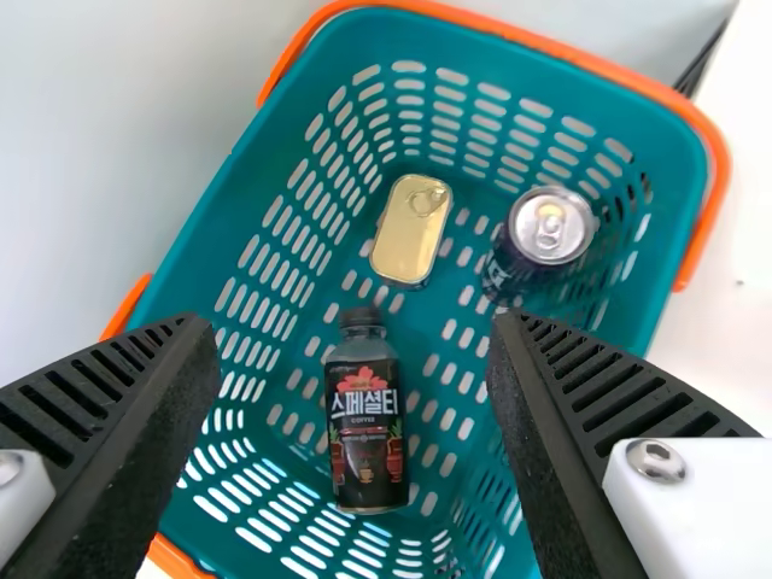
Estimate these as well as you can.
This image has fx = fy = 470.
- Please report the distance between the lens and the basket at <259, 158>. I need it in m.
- 0.297 m
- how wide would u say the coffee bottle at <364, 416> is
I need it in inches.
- 2.3 in
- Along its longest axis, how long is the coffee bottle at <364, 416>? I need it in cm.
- 15.8 cm
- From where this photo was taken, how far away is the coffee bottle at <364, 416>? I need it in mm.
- 368 mm
